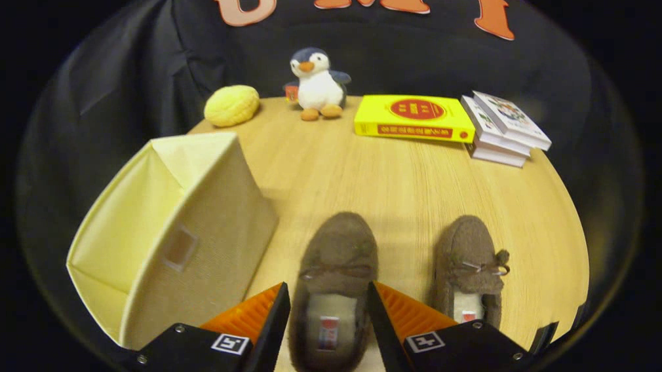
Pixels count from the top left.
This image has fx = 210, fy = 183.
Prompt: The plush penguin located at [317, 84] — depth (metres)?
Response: 0.48 metres.

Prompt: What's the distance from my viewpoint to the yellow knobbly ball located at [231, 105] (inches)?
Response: I'd estimate 20 inches.

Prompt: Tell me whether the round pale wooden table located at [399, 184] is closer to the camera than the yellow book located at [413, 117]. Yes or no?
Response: Yes

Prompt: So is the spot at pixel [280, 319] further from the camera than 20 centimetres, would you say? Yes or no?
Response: No

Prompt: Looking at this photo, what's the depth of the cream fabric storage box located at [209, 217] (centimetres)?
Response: Its depth is about 17 centimetres.

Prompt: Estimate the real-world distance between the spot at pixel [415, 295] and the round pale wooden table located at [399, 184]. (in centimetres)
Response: It's about 21 centimetres.

